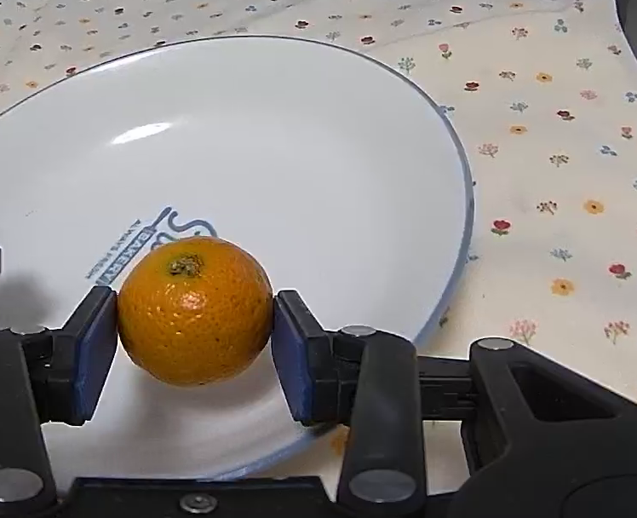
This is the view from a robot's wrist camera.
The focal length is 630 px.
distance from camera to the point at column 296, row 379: 0.11m
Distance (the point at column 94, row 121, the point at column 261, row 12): 0.16m
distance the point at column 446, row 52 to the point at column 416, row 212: 0.12m
